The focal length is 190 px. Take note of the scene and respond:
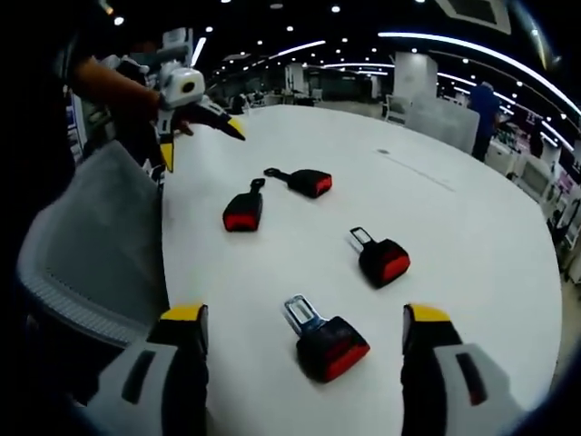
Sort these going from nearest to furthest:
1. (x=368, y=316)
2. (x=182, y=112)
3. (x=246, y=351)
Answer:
(x=246, y=351), (x=368, y=316), (x=182, y=112)

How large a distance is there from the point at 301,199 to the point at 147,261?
0.271m

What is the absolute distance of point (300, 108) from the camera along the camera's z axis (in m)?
1.303

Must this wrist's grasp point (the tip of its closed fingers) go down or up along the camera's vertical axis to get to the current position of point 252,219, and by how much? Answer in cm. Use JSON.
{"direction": "up", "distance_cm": 6.6}

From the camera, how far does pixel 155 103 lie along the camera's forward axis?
0.217m

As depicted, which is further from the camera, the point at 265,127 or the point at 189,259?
the point at 265,127

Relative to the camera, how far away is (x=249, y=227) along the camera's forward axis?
0.258 meters

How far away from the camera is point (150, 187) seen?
34.5 cm

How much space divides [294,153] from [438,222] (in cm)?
39.2

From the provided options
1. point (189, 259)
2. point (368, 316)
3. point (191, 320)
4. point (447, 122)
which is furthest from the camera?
point (447, 122)

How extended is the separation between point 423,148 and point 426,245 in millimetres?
582

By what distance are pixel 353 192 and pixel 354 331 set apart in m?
0.256

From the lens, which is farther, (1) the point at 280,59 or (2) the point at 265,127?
(1) the point at 280,59

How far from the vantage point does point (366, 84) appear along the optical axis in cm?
441.9

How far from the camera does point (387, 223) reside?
268 mm

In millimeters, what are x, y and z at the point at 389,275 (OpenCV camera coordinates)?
(96, 55, 177)

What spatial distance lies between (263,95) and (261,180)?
578.9cm

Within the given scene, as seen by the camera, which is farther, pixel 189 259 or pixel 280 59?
pixel 280 59

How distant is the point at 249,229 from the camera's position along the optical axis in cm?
26.1

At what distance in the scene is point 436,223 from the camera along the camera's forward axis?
0.264 m

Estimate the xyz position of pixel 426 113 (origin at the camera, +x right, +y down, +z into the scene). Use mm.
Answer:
(754, -640, 791)

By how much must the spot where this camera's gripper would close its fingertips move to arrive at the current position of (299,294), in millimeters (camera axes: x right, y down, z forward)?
(-2, 13, 64)

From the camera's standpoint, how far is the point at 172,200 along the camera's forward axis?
1.124 ft

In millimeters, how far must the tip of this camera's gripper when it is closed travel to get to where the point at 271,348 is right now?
62

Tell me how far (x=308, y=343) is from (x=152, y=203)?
1.317 ft

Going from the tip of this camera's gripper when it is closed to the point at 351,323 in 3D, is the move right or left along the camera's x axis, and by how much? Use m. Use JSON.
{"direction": "right", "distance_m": 0.049}

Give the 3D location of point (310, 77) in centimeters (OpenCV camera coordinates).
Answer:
(40.2, -445.8, 465.4)
